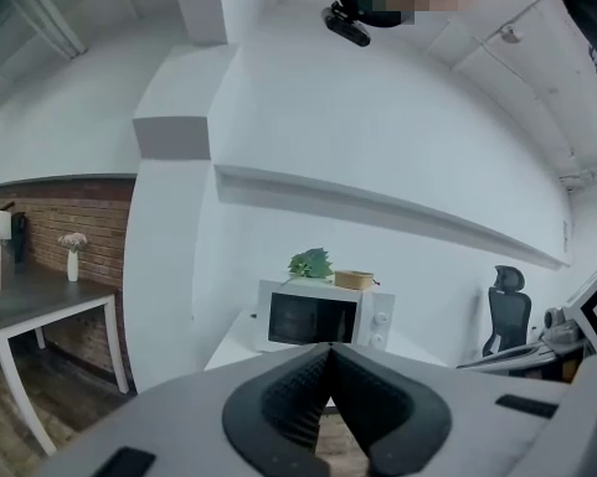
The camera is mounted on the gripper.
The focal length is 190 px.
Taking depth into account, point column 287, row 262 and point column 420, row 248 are 34.4 inches apart.
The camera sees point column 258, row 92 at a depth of 36.0 inches.
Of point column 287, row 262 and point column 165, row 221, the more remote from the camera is point column 287, row 262.
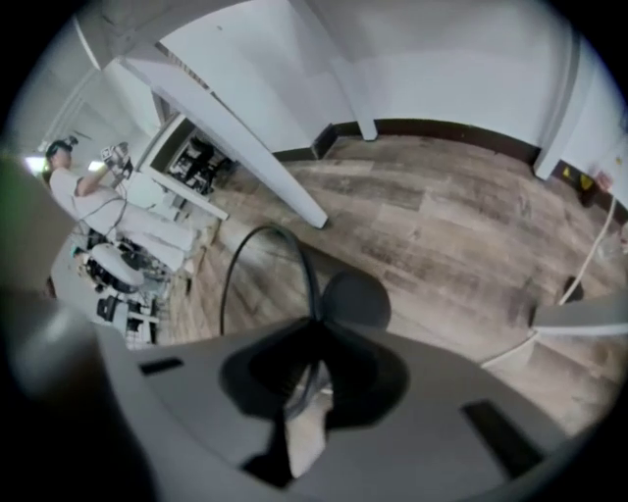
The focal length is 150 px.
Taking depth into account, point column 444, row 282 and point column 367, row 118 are 27.6 inches apart.
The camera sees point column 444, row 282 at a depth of 11.6 inches.
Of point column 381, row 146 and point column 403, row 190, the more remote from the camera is point column 381, row 146.
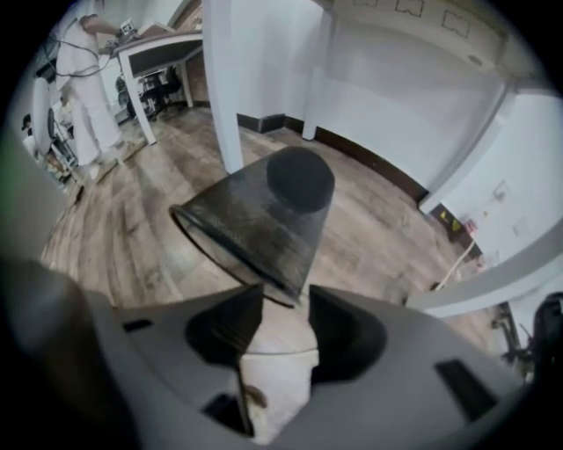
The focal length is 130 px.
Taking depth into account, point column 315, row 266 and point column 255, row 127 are 32.8 inches apart.
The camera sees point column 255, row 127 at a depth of 27.6 inches.
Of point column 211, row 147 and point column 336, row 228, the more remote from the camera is point column 211, row 147.
